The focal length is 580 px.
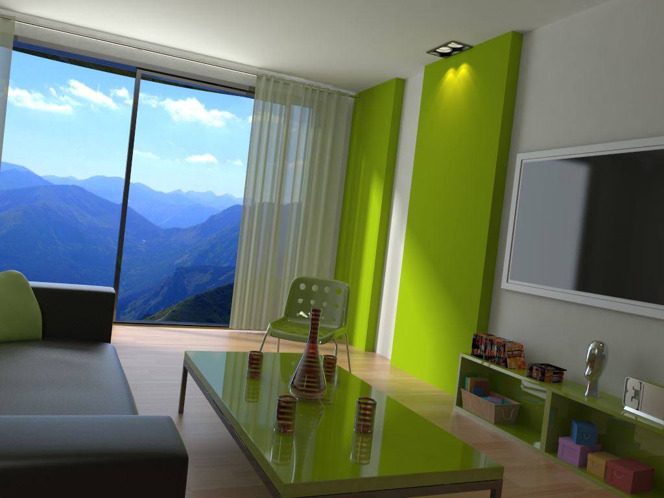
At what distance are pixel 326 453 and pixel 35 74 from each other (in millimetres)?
10675

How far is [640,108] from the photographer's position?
3.14 meters

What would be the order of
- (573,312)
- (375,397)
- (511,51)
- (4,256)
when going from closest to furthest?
(375,397) < (573,312) < (511,51) < (4,256)

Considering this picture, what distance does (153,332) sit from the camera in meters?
5.27

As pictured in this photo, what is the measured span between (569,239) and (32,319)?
9.92 feet

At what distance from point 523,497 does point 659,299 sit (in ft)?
3.99

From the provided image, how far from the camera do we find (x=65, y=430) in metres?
1.14

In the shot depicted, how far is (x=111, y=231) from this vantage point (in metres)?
11.2

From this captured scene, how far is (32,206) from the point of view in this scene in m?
10.5

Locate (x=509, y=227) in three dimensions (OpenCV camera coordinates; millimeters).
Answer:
(1222, -149, 3949)

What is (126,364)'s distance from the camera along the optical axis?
13.4ft

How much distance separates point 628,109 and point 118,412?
301cm

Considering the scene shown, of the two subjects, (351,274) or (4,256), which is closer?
(351,274)

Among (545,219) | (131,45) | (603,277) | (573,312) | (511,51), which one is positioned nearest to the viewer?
(603,277)

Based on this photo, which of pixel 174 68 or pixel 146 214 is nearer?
pixel 174 68

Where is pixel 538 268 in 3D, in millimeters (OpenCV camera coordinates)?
(1319, 122, 3672)

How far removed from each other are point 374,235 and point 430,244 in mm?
979

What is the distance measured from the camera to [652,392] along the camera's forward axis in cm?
273

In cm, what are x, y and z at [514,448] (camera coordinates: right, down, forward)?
(102, 112, 323)

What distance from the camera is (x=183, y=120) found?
11530 millimetres

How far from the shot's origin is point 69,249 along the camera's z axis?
10863 millimetres

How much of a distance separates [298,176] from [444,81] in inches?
73.8

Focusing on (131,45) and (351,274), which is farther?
(351,274)
